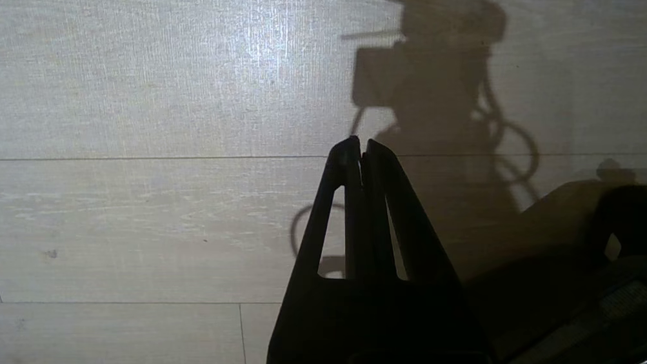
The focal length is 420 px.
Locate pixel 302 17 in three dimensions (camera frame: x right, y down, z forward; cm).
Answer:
(-2.0, -16.5, 41.4)

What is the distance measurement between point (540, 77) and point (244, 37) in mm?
309

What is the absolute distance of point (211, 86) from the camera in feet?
1.45

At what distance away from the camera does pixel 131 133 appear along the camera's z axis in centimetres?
46.1

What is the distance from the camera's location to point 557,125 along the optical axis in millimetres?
450

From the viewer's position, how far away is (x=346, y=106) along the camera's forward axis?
0.45 metres

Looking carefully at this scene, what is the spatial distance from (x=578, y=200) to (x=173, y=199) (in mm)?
470

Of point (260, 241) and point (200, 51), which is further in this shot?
point (260, 241)

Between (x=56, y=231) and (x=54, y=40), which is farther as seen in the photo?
(x=56, y=231)

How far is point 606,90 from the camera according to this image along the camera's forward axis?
0.43 m

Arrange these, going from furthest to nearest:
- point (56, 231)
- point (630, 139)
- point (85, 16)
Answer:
point (56, 231)
point (630, 139)
point (85, 16)

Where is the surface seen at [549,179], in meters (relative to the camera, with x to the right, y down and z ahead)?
(0.257, -0.003, 0.473)

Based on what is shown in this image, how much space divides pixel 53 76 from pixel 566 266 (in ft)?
2.02

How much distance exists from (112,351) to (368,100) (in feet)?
1.59

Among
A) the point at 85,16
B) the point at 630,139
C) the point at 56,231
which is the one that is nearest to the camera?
the point at 85,16

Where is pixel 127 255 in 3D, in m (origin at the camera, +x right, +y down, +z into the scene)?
(-0.242, 0.090, 0.519)

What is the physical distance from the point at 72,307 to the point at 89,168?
205 mm

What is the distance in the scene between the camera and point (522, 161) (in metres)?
0.47

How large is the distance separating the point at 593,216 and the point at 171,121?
495 mm

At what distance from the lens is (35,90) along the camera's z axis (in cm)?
44.6

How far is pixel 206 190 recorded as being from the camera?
48.4cm

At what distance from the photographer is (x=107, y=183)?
1.588ft

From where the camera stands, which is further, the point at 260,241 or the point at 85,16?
the point at 260,241
